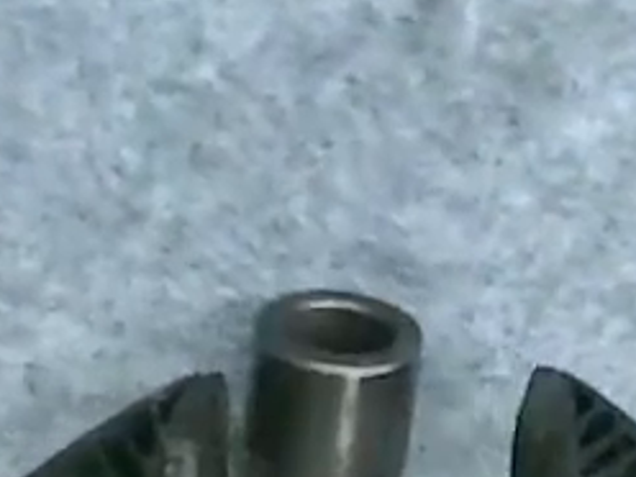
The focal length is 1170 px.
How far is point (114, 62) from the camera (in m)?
0.118
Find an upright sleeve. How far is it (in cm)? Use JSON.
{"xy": [321, 468], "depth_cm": 11.0}
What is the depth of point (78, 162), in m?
0.122
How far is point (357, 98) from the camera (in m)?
0.120
